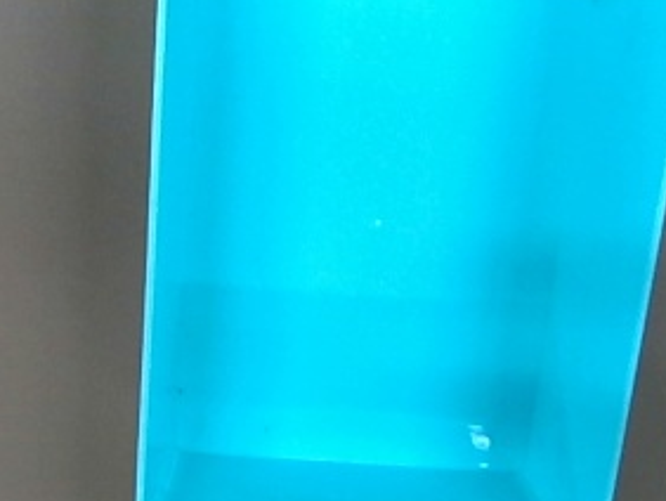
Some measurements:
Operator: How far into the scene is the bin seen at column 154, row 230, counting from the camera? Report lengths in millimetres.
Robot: Maybe 393 mm.
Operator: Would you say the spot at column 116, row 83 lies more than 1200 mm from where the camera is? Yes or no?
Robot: no
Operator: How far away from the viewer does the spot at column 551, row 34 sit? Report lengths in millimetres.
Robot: Estimated at 503 mm.
